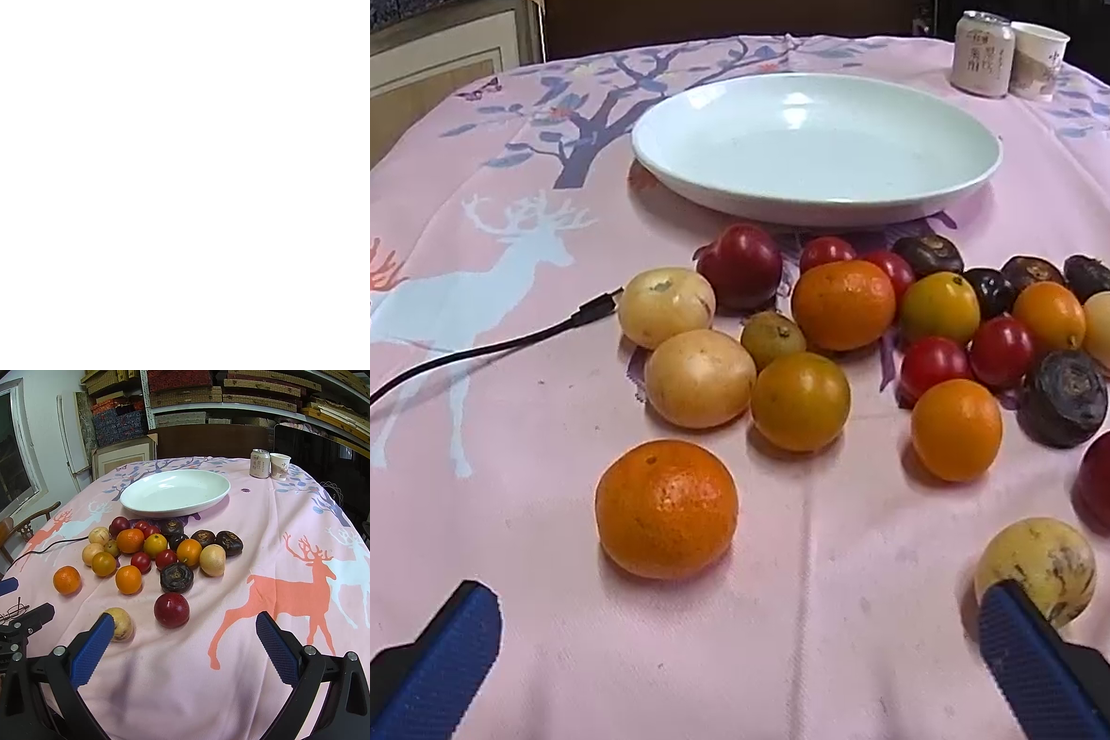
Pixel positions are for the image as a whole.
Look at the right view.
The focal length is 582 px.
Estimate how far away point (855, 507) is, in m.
0.21
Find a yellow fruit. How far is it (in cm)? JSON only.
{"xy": [1040, 564], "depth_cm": 15.2}
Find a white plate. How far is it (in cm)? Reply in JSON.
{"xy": [818, 145], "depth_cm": 39.6}
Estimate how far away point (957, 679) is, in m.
0.16
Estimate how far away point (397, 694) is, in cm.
6.9
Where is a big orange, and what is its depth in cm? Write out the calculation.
Position in the image: (667, 508)
Edge pixels: (595, 510), (738, 510)
Size in the image = 738 - 595 = 143 px
Real size ≈ 4.5 cm
Depth = focal length * real size / size in the image = 582 * 4.5 / 143 = 18.3 cm
